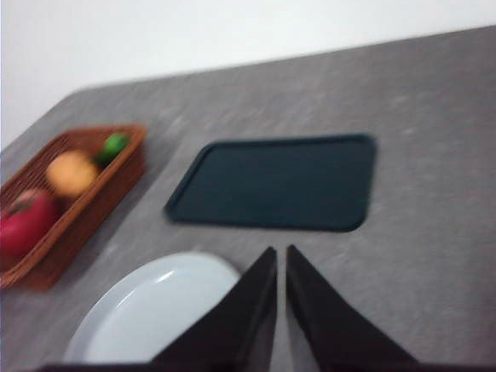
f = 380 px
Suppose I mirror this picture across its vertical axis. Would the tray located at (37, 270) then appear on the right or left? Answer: Right.
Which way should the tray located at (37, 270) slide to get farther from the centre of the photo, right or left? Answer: Left.
